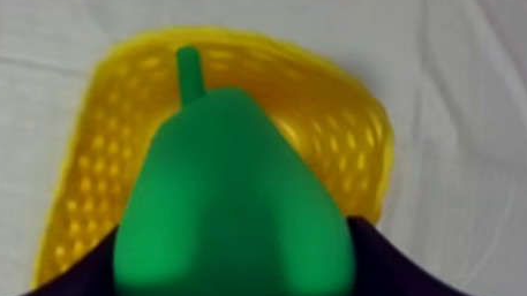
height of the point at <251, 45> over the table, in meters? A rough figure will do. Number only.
0.10
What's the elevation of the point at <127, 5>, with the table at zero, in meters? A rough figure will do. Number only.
0.00
